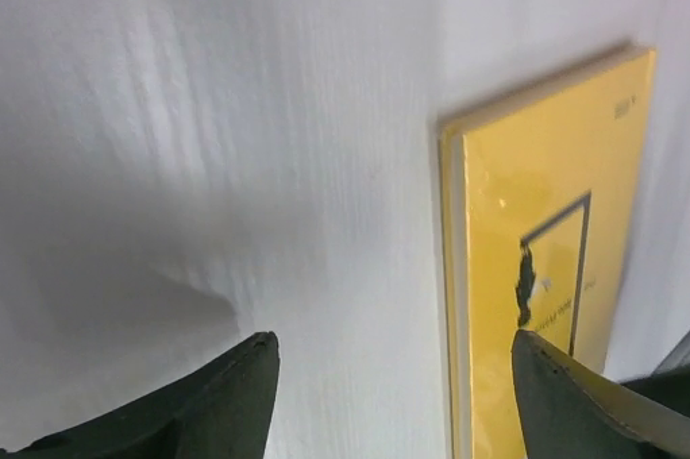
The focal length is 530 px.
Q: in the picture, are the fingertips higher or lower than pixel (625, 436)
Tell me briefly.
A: In the picture, the fingertips appear higher than pixel (625, 436).
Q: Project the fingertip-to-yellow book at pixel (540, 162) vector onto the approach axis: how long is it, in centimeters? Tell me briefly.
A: 9.6cm more.
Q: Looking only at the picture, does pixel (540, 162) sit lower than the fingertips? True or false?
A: False.
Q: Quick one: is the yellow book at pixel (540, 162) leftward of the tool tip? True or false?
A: false
